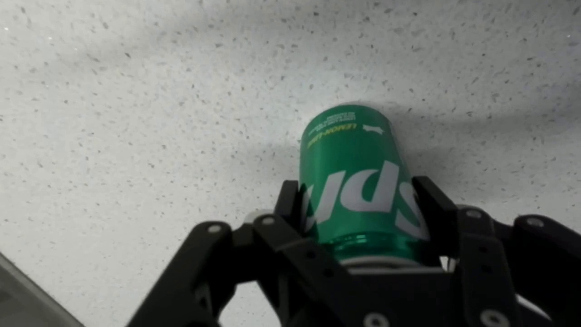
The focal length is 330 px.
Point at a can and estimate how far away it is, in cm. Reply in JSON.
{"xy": [361, 214], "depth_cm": 12.5}
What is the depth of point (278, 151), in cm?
21.3
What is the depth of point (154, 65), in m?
0.182
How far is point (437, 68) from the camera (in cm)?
17.5
